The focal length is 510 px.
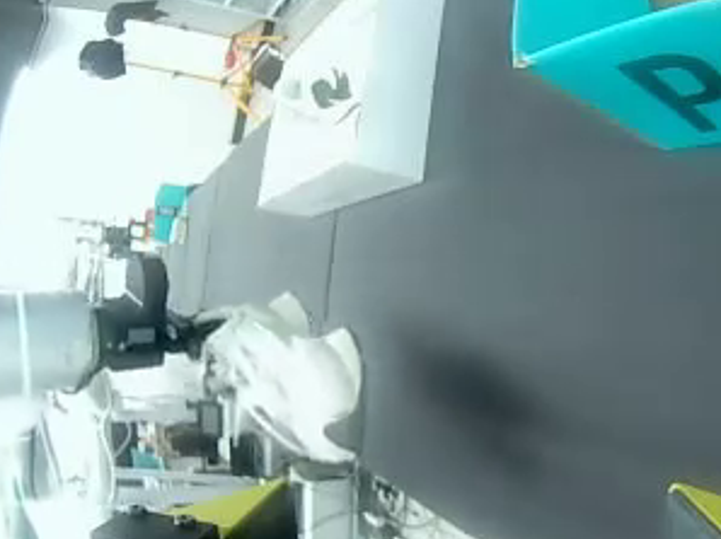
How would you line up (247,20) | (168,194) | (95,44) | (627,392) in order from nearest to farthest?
(627,392), (168,194), (95,44), (247,20)

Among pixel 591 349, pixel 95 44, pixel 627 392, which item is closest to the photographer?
pixel 627 392

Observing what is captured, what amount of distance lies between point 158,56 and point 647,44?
17.380 feet

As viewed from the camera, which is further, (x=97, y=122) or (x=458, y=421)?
(x=97, y=122)

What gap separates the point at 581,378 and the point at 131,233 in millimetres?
1788

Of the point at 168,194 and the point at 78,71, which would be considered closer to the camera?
the point at 168,194

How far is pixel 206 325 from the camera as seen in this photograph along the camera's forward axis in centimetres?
53.5

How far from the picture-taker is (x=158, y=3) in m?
4.47

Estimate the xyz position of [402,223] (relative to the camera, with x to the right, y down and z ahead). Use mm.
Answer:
(52, -58, 645)

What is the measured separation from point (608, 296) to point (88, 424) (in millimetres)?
1973

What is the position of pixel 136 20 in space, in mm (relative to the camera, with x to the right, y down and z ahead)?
(-2371, -2449, 4343)

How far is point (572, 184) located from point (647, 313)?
0.439 feet

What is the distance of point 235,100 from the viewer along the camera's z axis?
4.97 meters

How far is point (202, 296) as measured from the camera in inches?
76.54

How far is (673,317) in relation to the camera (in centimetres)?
30.6

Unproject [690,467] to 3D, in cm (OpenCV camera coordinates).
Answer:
(22.0, 13.6, 27.6)

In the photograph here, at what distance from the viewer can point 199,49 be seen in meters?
4.77

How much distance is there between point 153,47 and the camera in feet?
14.84

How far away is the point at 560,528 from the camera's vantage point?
371 millimetres

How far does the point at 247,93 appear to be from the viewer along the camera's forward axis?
5.04 m

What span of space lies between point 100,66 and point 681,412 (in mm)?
5084

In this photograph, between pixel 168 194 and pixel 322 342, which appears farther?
pixel 168 194

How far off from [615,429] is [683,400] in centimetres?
6.4
